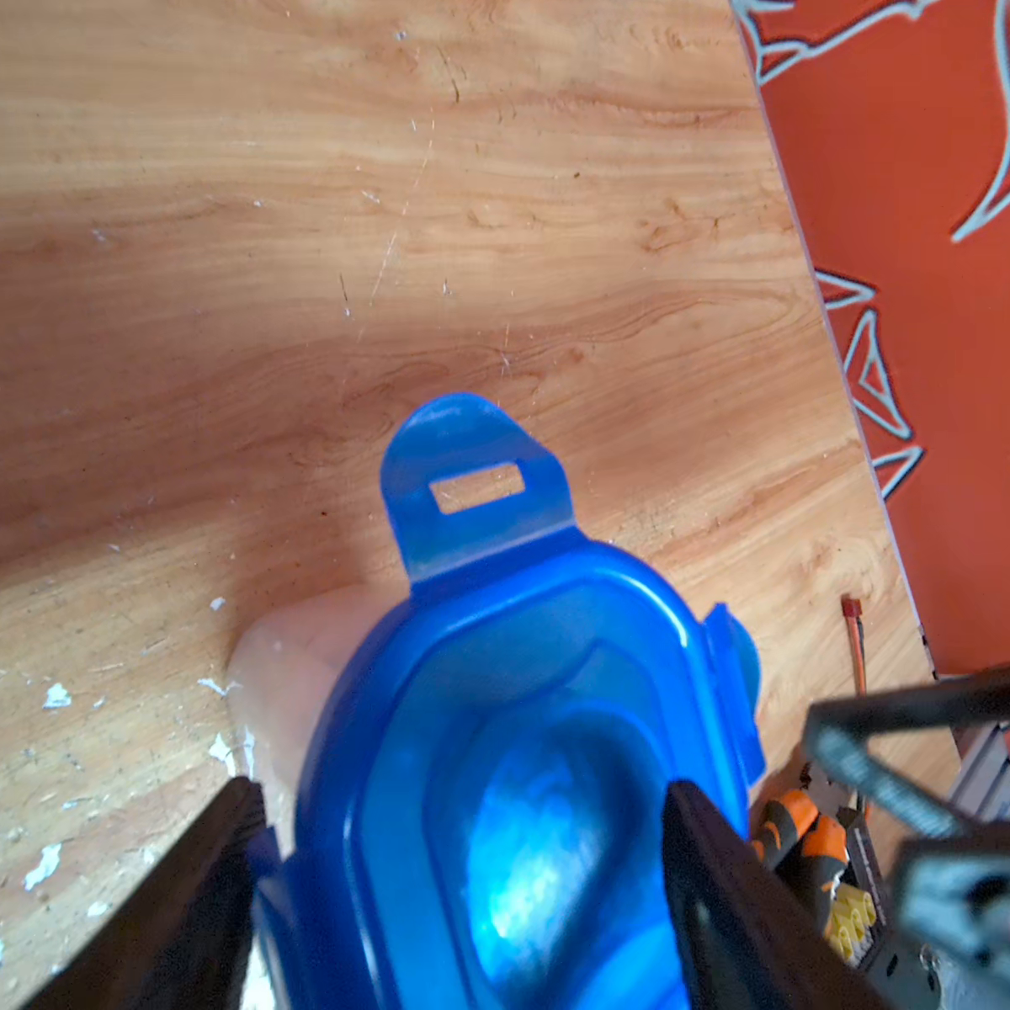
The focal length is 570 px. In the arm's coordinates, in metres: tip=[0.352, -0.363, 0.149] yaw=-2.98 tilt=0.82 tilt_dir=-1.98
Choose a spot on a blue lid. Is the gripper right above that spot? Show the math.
Blue lid: at (522, 871)
Going straight down, the gripper lands at: (472, 809)
Error right in the picture ≈ 0.001 m
Error up in the picture ≈ -0.005 m
Picture right, in the arm's axes = (cos(yaw), sin(yaw)) = (cos(-2.98), sin(-2.98)) = (-0.987, -0.161)
Picture up, in the arm's axes = (-sin(yaw), cos(yaw)) = (0.161, -0.987)
Move = error right × picture right + error up × picture up = 0.001 × (-0.987, -0.161) + (-0.005) × (0.161, -0.987) = (-0.002, 0.005) m
Goal = tip + move = (0.352, -0.363) + (-0.002, 0.005) = (0.350, -0.358) m
Length of the move = √((-0.002)² + 0.005²) = 0.005 m
Lined up (within 0.02 m)? 0.005 < 0.02, so yes
